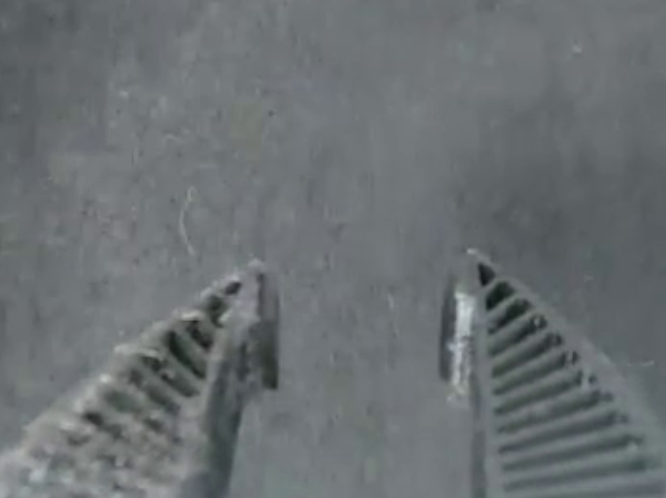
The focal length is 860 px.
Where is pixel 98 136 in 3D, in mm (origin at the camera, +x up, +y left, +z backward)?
(26, 53, -196)

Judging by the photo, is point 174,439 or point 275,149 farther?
point 275,149

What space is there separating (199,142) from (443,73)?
0.191 feet

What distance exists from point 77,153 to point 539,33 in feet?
0.359

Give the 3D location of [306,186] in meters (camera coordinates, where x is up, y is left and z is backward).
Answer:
(0.014, 0.006, -0.196)

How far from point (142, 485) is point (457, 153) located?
0.124 metres

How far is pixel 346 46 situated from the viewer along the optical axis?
0.197m

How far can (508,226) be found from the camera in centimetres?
19.5

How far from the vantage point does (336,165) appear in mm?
196

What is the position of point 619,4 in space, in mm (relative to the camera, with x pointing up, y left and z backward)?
(57, -66, -197)

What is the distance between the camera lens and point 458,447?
7.64 inches

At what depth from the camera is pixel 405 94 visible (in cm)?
19.6

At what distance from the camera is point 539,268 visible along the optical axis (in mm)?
195

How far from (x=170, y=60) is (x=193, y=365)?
0.106 m

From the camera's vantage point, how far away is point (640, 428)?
9.7 centimetres

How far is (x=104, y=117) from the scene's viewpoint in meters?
0.196

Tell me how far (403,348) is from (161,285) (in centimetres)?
5.6

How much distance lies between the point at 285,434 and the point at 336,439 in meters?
0.011

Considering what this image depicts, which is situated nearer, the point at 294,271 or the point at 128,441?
the point at 128,441

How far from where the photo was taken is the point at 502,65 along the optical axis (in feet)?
0.645

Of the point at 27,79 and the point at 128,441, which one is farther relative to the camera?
the point at 27,79
